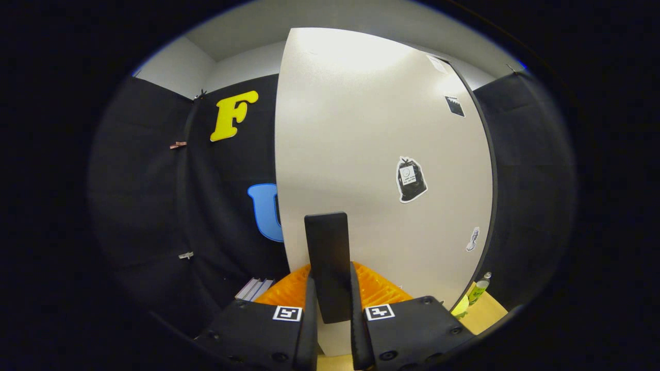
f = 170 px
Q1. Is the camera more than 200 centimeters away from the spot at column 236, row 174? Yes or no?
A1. No

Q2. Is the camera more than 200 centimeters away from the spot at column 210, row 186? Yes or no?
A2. No

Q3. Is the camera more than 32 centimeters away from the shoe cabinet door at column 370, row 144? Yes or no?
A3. No

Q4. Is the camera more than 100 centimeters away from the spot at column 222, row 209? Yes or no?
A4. No

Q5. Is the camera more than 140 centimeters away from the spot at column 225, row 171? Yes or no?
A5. No

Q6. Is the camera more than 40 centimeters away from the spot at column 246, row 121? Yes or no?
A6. Yes

